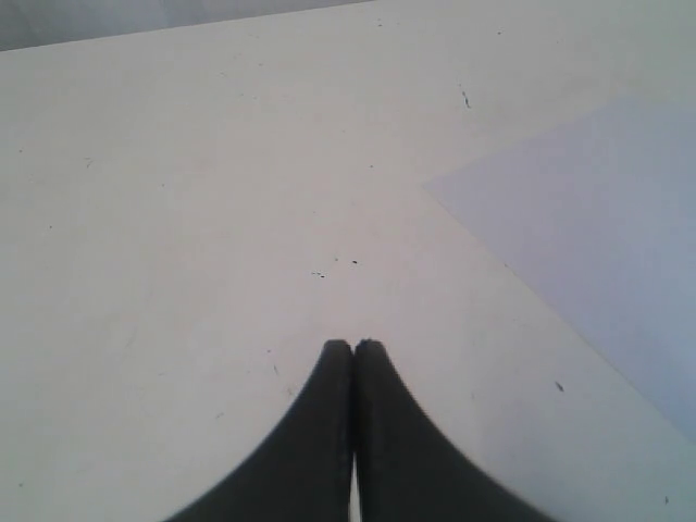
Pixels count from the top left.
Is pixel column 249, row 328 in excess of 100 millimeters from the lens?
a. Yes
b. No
a.
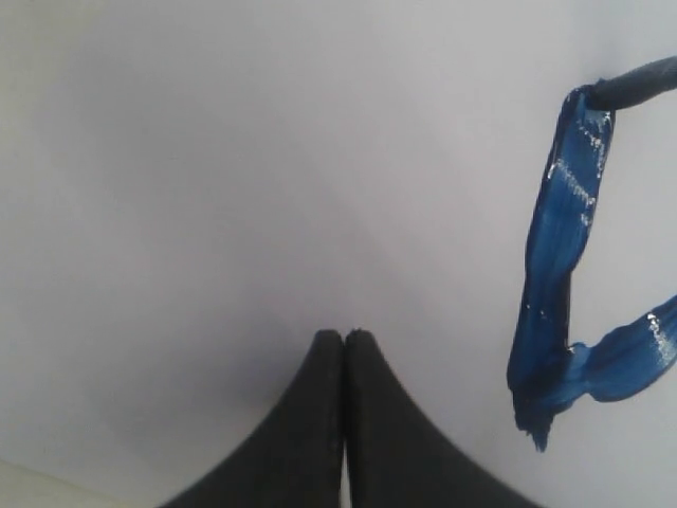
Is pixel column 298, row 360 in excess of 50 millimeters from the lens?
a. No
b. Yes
b.
